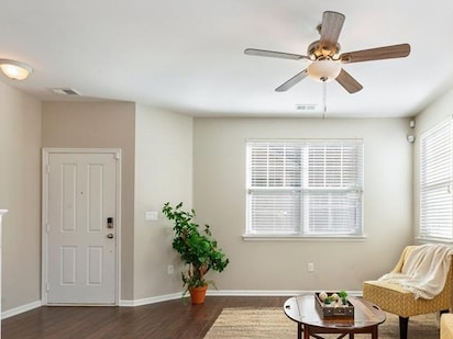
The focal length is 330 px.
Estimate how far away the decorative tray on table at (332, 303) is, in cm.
243.0
